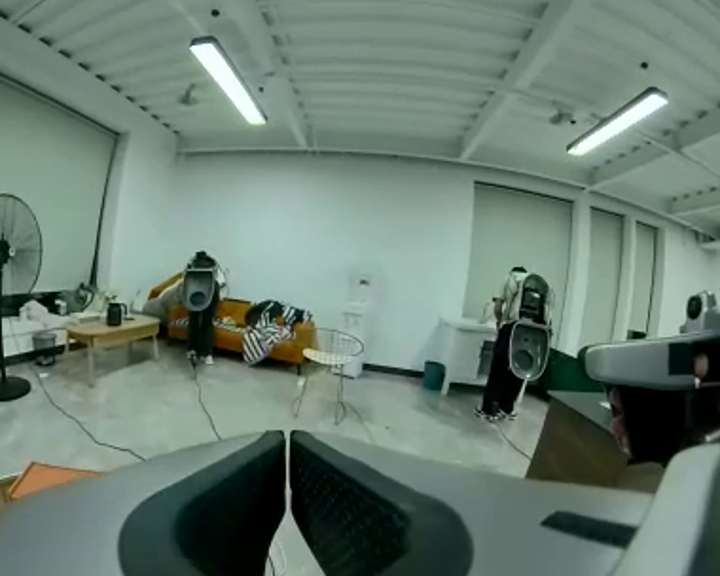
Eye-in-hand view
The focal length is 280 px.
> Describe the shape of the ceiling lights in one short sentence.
The ceiling lights are long, narrow rectangles.
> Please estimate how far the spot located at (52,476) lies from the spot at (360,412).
Roughly 2.32 m in a straight line.
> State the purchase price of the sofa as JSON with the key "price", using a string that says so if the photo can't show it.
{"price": "can't tell from the photo"}
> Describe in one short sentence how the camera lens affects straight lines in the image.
The wide-angle lens makes straight lines look curved.
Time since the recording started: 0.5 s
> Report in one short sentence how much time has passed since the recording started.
0.5 s have passed since the recording started.
